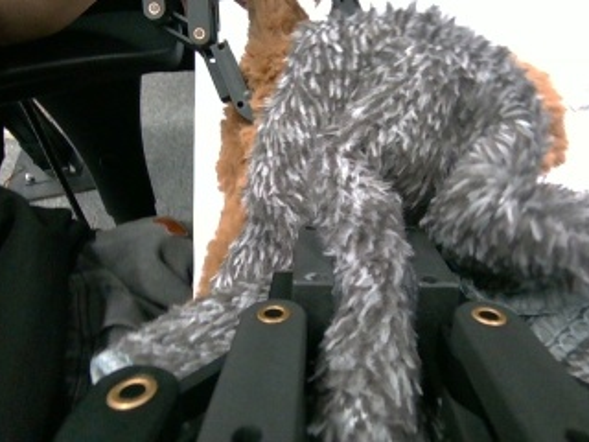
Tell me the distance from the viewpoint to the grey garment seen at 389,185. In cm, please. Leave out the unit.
9.1
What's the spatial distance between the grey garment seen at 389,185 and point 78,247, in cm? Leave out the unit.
34.0
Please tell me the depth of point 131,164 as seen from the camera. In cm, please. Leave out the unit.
49.2
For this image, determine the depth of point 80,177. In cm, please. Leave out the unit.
136.7
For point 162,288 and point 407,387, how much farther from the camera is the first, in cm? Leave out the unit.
29.1
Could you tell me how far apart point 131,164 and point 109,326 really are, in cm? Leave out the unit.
24.9
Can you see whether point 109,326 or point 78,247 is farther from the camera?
point 78,247
